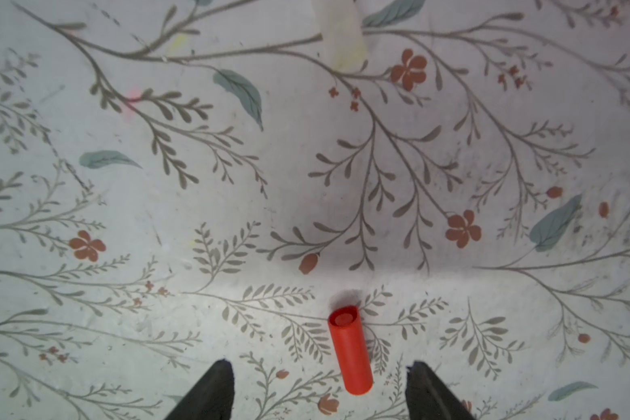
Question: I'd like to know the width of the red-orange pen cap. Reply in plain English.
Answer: Around 1.6 centimetres, I'd say.

